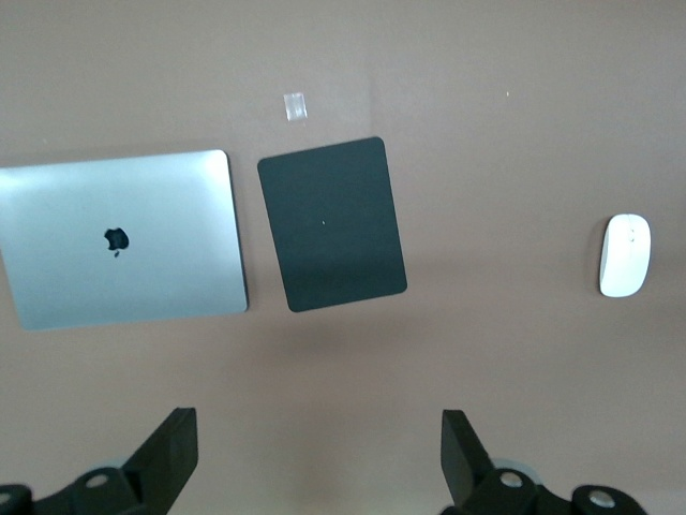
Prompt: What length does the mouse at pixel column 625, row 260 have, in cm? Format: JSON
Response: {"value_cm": 11.3}

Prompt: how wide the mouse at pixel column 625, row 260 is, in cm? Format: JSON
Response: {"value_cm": 6.0}

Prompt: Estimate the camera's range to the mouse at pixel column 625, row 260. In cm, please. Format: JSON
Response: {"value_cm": 54.3}

